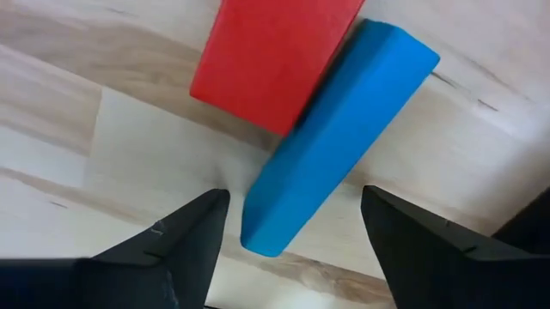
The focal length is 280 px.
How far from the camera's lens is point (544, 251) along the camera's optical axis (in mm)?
119

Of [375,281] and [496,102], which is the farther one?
[375,281]

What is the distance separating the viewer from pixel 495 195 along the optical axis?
11.8 centimetres

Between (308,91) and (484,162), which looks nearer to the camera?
(308,91)

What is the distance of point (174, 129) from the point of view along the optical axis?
9.6cm

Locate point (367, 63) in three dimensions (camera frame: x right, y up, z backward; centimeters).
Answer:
(2.3, 2.2, -6.9)

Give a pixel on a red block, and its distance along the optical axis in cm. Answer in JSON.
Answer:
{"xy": [275, 51], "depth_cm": 6.8}

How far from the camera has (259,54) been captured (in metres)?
0.07

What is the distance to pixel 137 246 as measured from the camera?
0.06 metres

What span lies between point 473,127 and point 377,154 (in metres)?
0.04

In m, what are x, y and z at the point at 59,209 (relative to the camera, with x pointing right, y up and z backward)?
(-0.086, -0.023, -0.111)

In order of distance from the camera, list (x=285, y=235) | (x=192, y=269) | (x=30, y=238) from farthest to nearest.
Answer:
(x=30, y=238) > (x=285, y=235) > (x=192, y=269)

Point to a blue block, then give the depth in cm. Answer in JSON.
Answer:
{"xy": [336, 136], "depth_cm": 7.7}

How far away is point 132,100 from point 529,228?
0.17 m

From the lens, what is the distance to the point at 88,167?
0.10m

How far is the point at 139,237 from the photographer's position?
65mm

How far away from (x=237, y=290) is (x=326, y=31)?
0.423 ft

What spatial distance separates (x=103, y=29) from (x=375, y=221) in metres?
0.10

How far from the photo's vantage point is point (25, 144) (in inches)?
3.77
